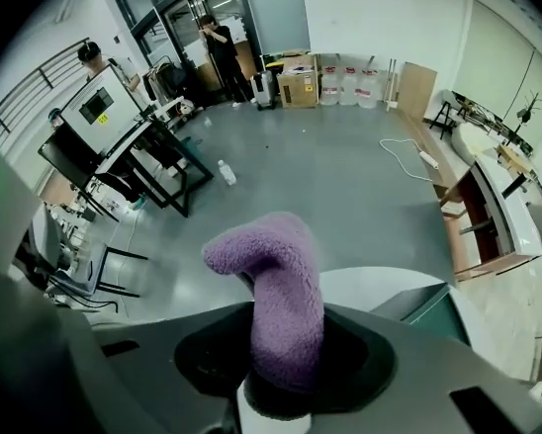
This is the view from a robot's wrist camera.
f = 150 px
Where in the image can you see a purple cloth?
(x=277, y=281)
